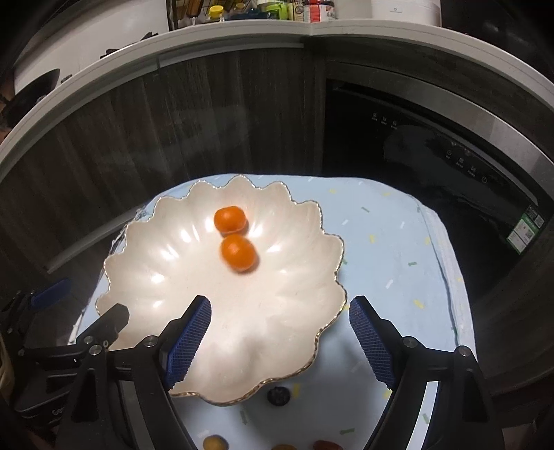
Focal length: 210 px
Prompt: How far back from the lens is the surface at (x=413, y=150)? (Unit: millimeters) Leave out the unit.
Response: 348

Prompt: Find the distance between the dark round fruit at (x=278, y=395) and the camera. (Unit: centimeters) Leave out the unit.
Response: 16.2

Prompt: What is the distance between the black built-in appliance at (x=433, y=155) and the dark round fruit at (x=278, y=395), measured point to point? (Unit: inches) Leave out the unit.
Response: 17.9

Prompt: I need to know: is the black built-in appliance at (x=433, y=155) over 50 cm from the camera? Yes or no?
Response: no

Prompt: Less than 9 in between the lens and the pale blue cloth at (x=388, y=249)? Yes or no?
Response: no

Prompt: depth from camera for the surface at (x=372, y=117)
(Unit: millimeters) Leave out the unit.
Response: 395

